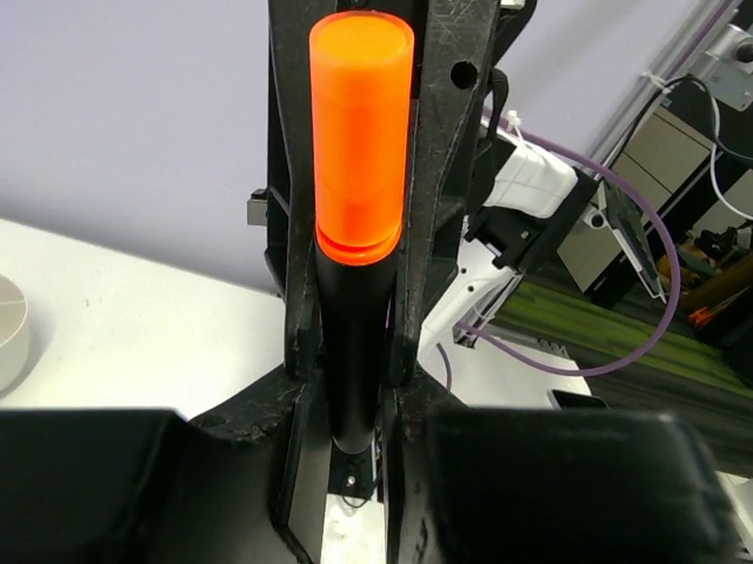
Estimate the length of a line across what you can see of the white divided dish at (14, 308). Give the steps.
Real size ≈ 10.6 cm
Opposite edges: (14, 284), (14, 380)
Apparent size = 380 - 284 = 96 px
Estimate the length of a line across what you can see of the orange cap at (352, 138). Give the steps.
Real size ≈ 1.5 cm
Opposite edges: (313, 138), (406, 138)
Apparent size = 406 - 313 = 93 px
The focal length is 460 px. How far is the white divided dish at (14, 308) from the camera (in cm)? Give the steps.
Distance = focal length * real size / apparent size = 460 * 10.6 / 96 = 50.8 cm
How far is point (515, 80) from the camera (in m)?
0.629
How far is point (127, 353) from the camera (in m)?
0.610
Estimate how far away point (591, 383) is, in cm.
257.8
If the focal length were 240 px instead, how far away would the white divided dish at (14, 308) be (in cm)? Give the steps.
Distance = focal length * real size / apparent size = 240 * 10.6 / 96 = 26.5 cm
